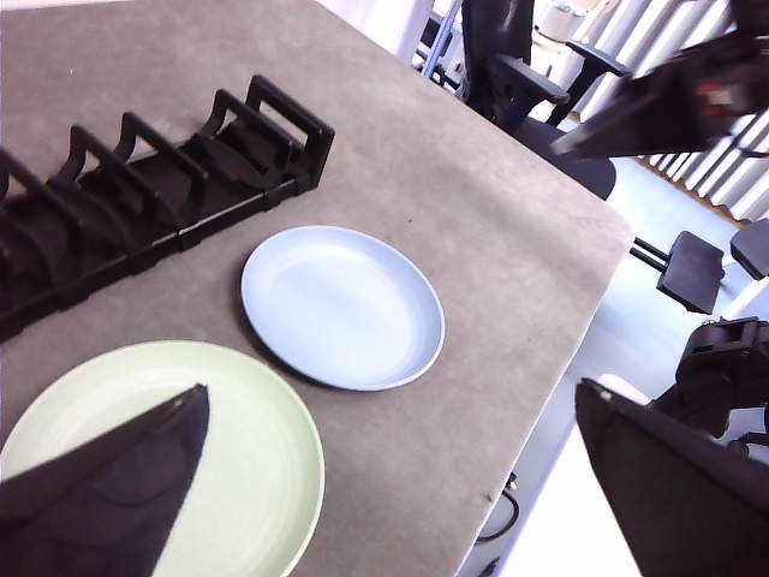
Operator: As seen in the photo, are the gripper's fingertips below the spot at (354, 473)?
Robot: No.
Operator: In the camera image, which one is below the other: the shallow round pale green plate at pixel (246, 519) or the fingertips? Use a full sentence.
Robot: The shallow round pale green plate at pixel (246, 519) appears below the fingertips in the camera image.
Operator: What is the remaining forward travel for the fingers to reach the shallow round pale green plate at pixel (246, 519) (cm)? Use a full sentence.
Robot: Counting only the direction the gripper points, the shallow round pale green plate at pixel (246, 519) is ahead of the jaw tips by 17.4 centimeters.
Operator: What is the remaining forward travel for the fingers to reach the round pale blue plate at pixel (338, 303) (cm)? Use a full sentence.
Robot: Counting only the direction the gripper points, the round pale blue plate at pixel (338, 303) is ahead of the jaw tips by 38.4 centimeters.
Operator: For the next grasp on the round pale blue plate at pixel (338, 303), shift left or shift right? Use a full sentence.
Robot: Relative to the gripper, the round pale blue plate at pixel (338, 303) is on the left.
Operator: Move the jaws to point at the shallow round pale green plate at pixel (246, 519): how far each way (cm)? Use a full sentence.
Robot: To face the shallow round pale green plate at pixel (246, 519) head-on, the hand should translate 9.8 centimeters to the left and 20.1 centimeters down.
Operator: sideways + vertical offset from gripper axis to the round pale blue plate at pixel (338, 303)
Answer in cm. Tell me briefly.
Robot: You'd move 5.5 centimeters to the left and 13.0 centimeters down.
